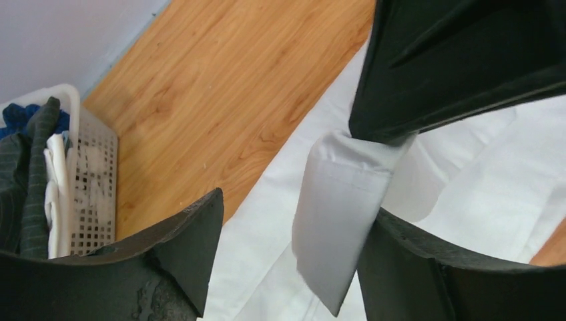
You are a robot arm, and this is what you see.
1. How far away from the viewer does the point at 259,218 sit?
35.8 centimeters
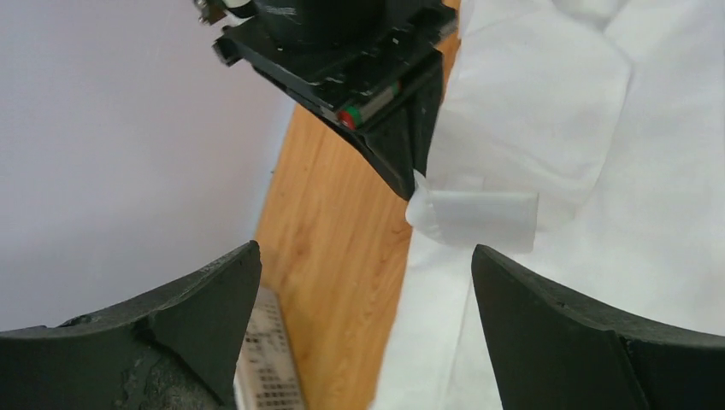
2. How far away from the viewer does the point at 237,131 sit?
67.0 centimeters
